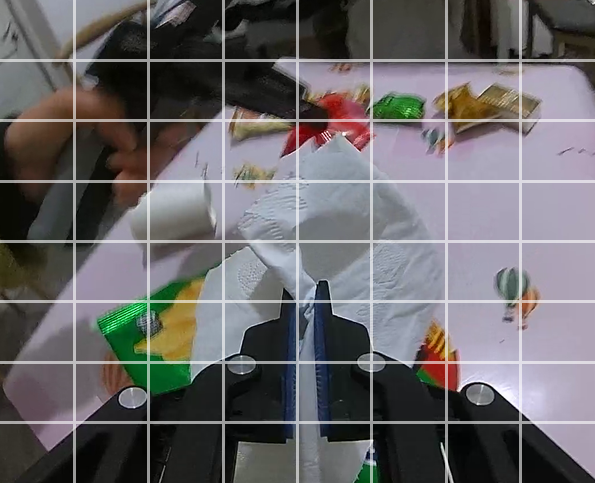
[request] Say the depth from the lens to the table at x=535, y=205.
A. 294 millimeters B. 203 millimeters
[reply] A. 294 millimeters
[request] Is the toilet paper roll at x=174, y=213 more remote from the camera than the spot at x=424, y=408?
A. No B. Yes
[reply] B. Yes
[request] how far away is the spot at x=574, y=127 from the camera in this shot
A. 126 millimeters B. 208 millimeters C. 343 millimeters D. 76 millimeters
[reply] C. 343 millimeters
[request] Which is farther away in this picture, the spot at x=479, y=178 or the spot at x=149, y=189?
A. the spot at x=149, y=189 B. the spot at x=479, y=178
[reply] B. the spot at x=479, y=178
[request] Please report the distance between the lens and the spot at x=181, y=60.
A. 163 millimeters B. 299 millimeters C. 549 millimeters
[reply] A. 163 millimeters
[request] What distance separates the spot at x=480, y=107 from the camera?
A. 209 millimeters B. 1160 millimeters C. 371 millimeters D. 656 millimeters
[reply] C. 371 millimeters
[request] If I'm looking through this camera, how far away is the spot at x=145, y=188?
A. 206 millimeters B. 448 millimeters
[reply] A. 206 millimeters
